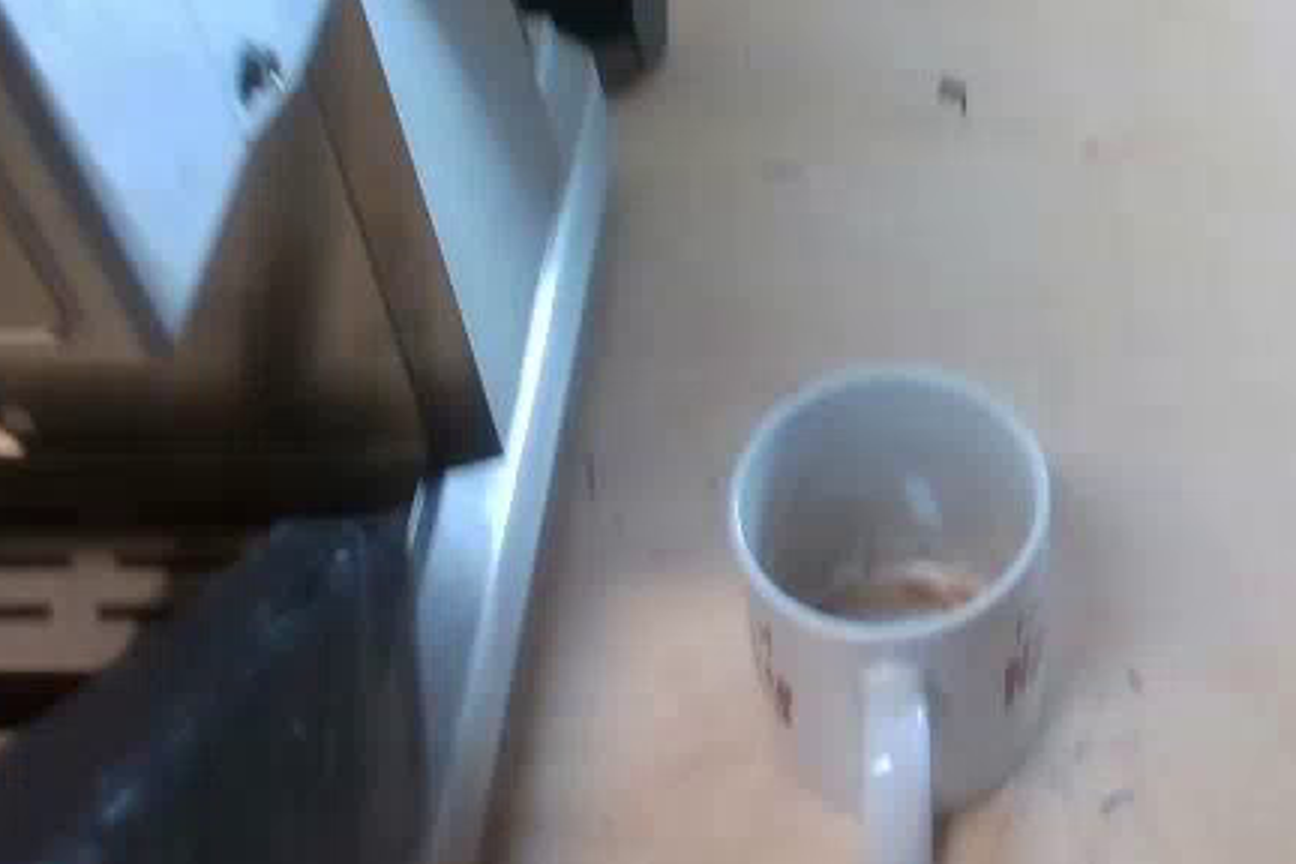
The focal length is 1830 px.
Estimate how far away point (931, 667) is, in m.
0.45
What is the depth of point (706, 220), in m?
0.67
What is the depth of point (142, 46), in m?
0.32
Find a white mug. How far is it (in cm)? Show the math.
Pixel: (889, 493)
Opposite edges: (751, 625), (1045, 625)
Span in the image = 1045 - 751 = 294 px
Physical span: about 7.6 cm
Distance = focal length * physical span / span in the image = 1830 * 7.6 / 294 = 47.3 cm
